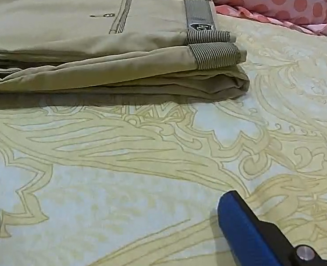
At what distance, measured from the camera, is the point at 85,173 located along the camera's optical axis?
5.12 inches

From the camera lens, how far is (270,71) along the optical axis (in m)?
0.242

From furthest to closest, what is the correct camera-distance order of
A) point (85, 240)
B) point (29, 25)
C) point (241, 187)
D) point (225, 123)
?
point (29, 25) > point (225, 123) > point (241, 187) > point (85, 240)

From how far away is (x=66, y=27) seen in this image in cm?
22.2

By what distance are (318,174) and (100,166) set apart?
0.404 ft

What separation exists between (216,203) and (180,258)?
33 millimetres

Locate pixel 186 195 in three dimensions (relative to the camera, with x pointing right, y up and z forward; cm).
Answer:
(1.1, -2.9, 12.7)

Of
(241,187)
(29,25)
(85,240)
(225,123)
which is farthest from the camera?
(29,25)

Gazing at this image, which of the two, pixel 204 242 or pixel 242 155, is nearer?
pixel 204 242

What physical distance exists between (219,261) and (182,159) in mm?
58

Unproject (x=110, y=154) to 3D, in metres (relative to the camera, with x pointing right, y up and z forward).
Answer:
(-0.027, -0.011, 0.141)

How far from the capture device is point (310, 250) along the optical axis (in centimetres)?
7.5

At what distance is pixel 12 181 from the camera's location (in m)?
0.118

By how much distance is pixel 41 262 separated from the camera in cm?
9.1

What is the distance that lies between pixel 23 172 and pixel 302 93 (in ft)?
0.726

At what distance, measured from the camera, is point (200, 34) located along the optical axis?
18.6 cm

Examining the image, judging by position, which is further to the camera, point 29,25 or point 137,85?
point 29,25

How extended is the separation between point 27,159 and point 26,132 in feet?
0.072

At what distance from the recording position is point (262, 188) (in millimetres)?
130

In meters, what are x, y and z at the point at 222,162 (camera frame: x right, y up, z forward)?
(0.032, -0.016, 0.143)

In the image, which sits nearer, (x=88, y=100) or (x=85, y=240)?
(x=85, y=240)

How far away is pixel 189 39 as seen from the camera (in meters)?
0.182

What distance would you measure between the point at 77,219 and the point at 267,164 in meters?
0.102
